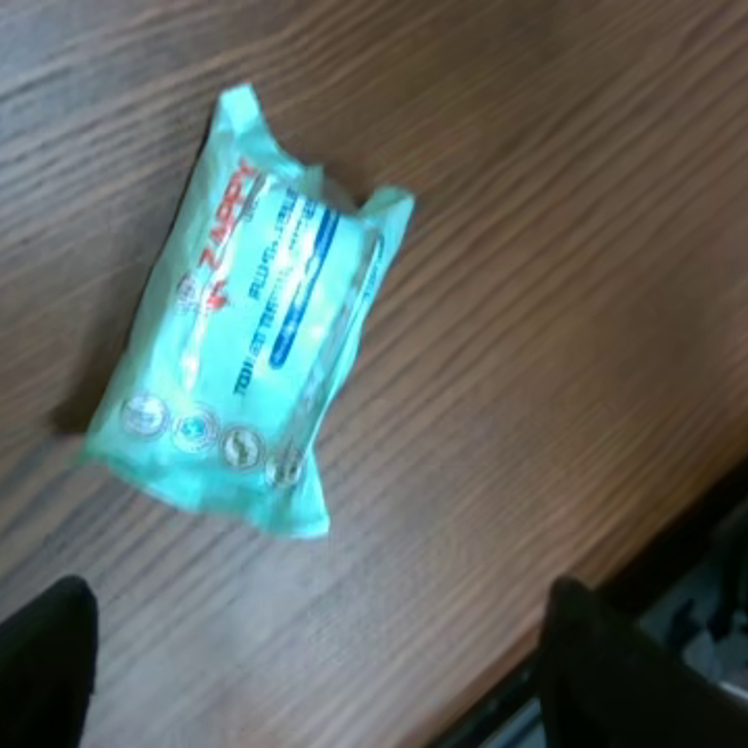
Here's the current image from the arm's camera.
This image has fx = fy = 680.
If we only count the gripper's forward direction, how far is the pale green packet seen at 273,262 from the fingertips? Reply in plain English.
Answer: Counting only the direction the gripper points, the pale green packet seen at 273,262 is ahead of the jaw tips by 4.6 inches.
